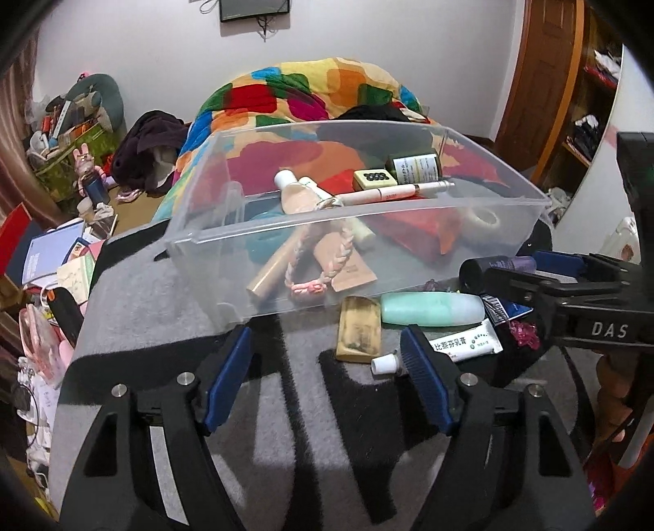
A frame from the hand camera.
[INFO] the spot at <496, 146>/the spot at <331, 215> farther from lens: spot at <496, 146>
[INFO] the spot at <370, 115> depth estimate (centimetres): 62.2
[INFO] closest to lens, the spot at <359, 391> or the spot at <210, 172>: spot at <359, 391>
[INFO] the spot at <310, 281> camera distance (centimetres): 13.6
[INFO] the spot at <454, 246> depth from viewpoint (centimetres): 14.4
